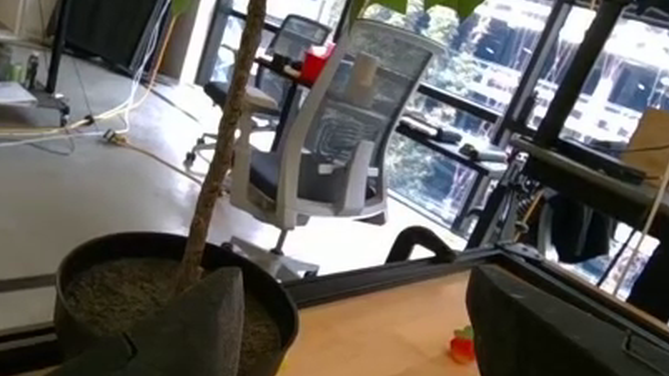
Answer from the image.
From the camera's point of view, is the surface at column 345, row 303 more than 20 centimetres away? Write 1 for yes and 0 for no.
1
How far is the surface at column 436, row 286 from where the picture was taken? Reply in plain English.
64 centimetres.
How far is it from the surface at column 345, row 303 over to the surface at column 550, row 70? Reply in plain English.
Somewhere around 335 centimetres.
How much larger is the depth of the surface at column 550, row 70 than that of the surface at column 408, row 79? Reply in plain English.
Looks like 163 centimetres.
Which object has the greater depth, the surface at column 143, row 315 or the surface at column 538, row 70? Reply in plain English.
I'd go with the surface at column 538, row 70.
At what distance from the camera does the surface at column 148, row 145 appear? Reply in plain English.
It's 314 centimetres away.
